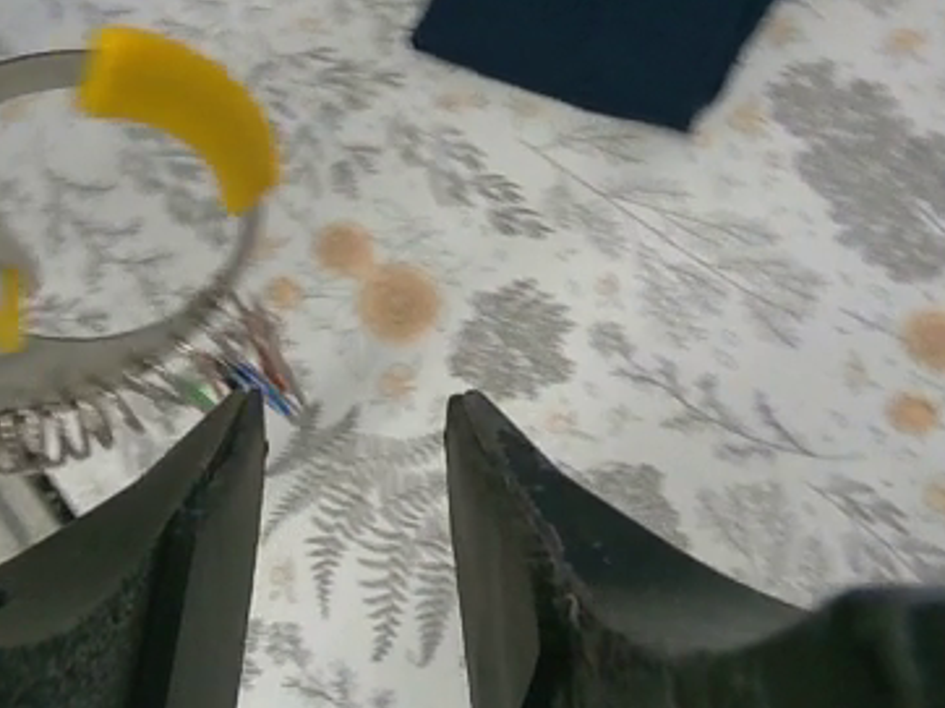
Horizontal move in the image needed to bring the threaded keys near <14, 421> to the yellow tag near <186, 113>: right.
In image terms, the vertical direction the yellow tag near <186, 113> must move to reach the threaded keys near <14, 421> is down.
